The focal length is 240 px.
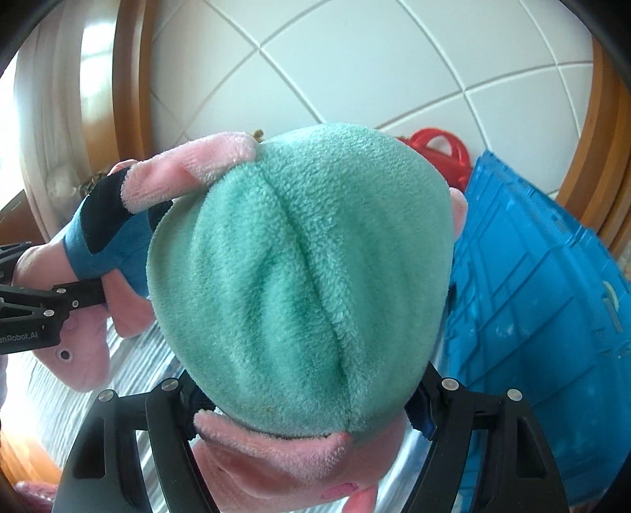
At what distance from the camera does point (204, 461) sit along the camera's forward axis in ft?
0.223

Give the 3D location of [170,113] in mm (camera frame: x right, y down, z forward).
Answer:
(-522, -588, 663)

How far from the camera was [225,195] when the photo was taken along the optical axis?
0.056 meters

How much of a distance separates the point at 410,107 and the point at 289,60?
0.367 metres

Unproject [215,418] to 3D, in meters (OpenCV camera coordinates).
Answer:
(-0.031, 0.048, 0.064)

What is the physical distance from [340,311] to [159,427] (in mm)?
64

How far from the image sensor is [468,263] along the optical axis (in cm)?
32.2

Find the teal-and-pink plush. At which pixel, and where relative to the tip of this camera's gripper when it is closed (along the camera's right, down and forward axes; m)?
[304,268], offset (-0.002, -0.037, -0.074)

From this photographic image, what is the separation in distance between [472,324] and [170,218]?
311 mm

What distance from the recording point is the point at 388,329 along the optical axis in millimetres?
60

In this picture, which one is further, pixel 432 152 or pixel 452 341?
pixel 432 152

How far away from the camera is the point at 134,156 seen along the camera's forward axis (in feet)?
2.283

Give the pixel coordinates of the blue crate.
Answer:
(552, 300)

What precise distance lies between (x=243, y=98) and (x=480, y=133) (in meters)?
0.721

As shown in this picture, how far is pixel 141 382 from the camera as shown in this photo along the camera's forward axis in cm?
26.4

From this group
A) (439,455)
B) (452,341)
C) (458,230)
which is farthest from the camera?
(452,341)

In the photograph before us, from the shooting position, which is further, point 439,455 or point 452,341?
point 452,341

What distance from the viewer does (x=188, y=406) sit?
0.069m

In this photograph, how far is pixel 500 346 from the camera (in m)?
0.170
